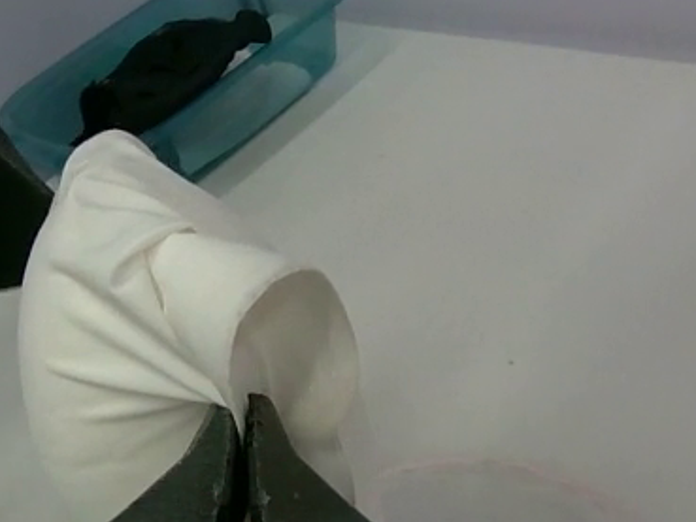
Find the distance between the spot at pixel (504, 375) and the camera. In centimetres, please. Roughly is fine. Reply in plain English.

The spot at pixel (504, 375) has a depth from the camera of 46 centimeters.

Tell me the distance between the camera and the spot at pixel (359, 487). In centimetres, please. Roughly is fine. Reply in plain English.

The camera is separated from the spot at pixel (359, 487) by 42 centimeters.

Please determine how far apart the spot at pixel (276, 49) and the spot at pixel (504, 375) are. In centimetres, please. Roughly is fine. Reply in plain English.

As the crow flies, the spot at pixel (276, 49) to the spot at pixel (504, 375) is 39 centimeters.

What's the camera depth reading for the spot at pixel (225, 443), in centimetres? Roughly is fine. Reply in plain English.

Along the camera's viewing axis, the spot at pixel (225, 443) is 11 centimeters out.

What distance is there between the spot at pixel (80, 351) and the spot at pixel (359, 487), in centimetres? Roughly is fine. Reply in plain English.

The straight-line distance between the spot at pixel (80, 351) and the spot at pixel (359, 487) is 29 centimeters.

Tell me how far into the scene the spot at pixel (80, 351) sits, measured from the camera. In centimetres, please. Roughly is fine. Reply in plain English.

The distance between the lens and the spot at pixel (80, 351) is 15 centimeters.

What is the direct line distance between the spot at pixel (457, 40) and the spot at pixel (672, 396), in centimetres? Roughly is fine. Reply in plain English.

distance from the spot at pixel (457, 40) to the spot at pixel (672, 396) is roughly 47 centimeters

